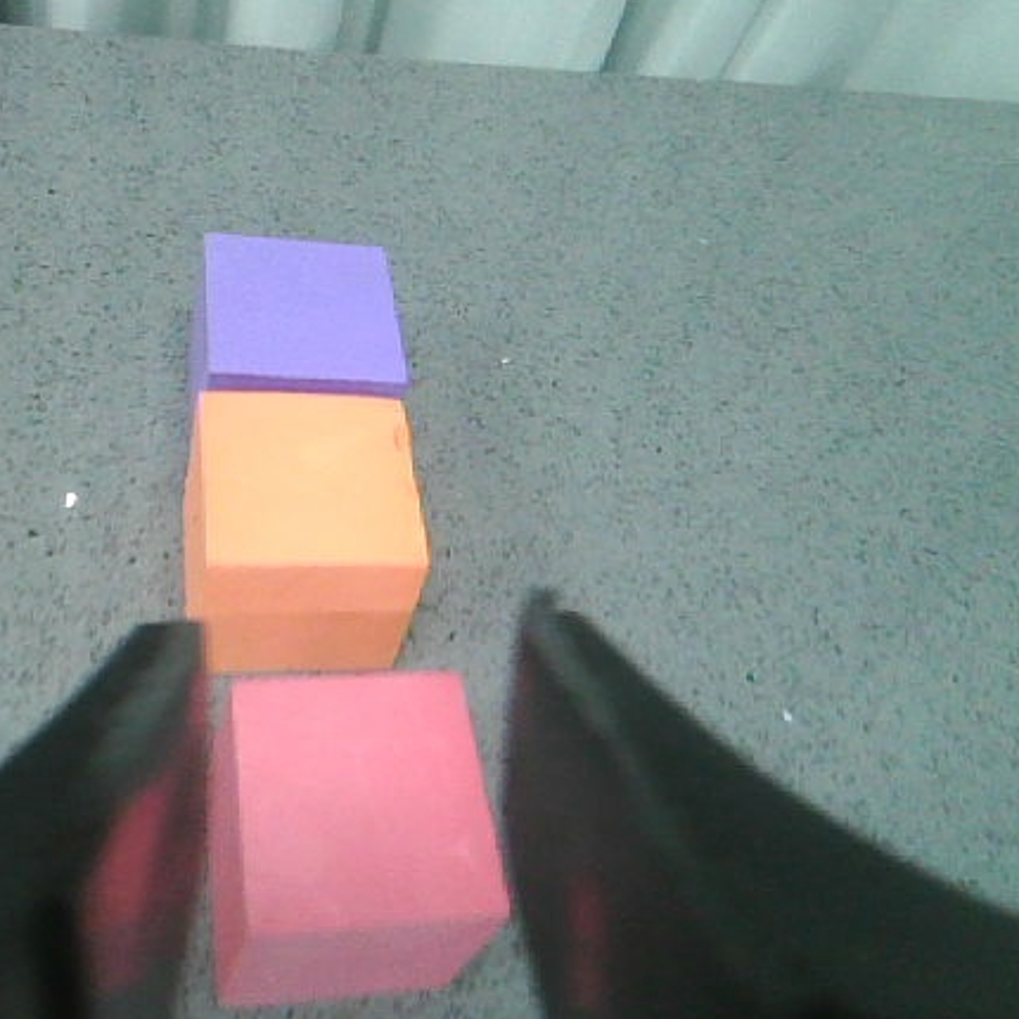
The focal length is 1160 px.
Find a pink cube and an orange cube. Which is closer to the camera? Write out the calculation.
Pink cube: at (351, 840), depth ≈ 25.6 cm
Orange cube: at (299, 510), depth ≈ 31.0 cm
Comparison: 25.6 < 31.0
Closer to the camera: pink cube
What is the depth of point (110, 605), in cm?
34.8
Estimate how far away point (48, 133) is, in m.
0.479
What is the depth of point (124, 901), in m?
0.084
